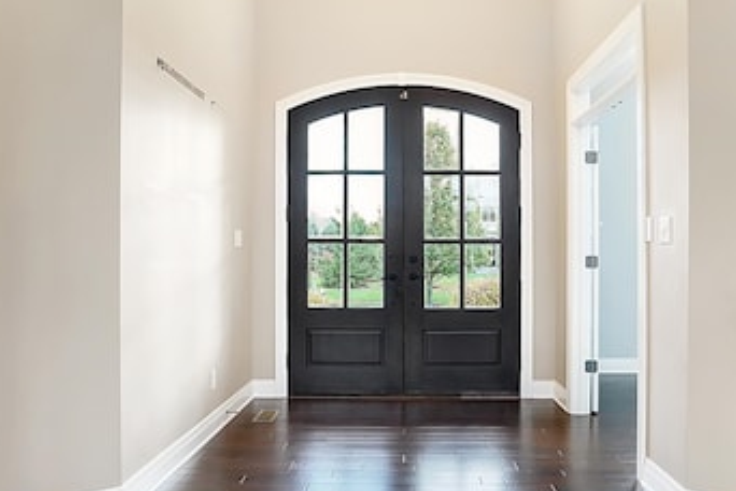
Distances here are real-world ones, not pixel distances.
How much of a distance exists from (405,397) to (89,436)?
10.0 ft

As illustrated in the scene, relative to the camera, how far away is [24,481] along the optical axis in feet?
9.69

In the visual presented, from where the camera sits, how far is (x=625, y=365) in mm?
6853

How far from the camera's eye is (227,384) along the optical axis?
5.04 m

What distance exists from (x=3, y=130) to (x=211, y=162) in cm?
179

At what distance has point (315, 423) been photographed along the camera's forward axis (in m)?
4.93

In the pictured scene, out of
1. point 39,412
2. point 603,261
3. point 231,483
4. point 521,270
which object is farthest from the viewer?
point 603,261

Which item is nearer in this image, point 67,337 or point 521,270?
point 67,337

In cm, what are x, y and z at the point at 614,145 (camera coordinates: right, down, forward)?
(234, -95, 689)

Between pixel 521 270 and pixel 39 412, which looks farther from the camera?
pixel 521 270

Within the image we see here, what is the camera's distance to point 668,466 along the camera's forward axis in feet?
10.7

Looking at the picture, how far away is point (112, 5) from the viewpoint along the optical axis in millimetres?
3147

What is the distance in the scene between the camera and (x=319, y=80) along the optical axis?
580cm

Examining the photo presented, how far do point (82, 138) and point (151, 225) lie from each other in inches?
23.9

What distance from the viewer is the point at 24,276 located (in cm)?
297

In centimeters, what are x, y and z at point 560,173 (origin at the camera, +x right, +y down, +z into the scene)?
(147, -55, 553)

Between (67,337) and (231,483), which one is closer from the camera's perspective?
(67,337)

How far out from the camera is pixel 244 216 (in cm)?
556

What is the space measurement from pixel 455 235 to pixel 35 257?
3443mm

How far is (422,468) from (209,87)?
2.60 meters

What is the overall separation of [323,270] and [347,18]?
6.50ft

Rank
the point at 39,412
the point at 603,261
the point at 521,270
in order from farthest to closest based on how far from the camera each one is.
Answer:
the point at 603,261
the point at 521,270
the point at 39,412

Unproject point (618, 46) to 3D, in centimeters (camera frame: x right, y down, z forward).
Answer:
(137, -109, 397)
